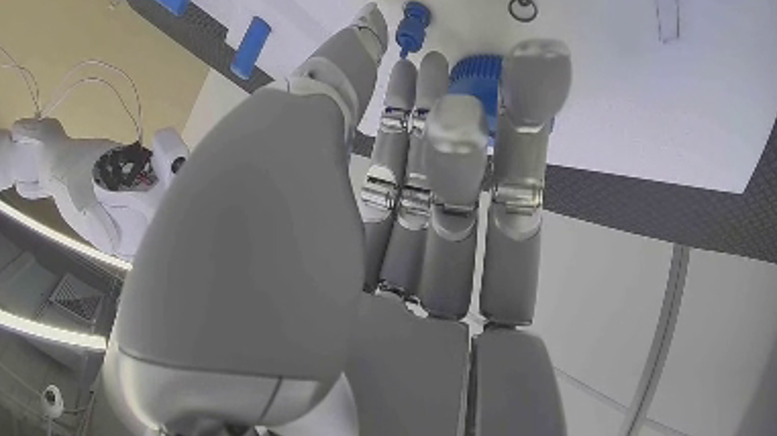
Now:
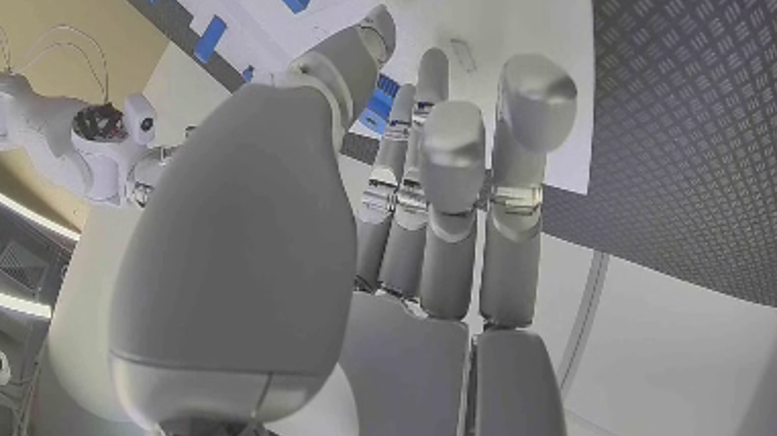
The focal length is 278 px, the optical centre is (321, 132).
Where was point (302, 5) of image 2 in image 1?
out of view
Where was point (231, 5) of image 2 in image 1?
out of view
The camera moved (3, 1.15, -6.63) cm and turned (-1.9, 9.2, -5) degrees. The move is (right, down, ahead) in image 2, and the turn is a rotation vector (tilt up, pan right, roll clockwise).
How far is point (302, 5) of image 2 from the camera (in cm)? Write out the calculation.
Same point in image 1: out of view, so can't triangulate
Depth by eye ≈ 12.7 cm
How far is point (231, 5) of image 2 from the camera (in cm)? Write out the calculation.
Same point in image 1: out of view, so can't triangulate
Depth by eye ≈ 22.4 cm
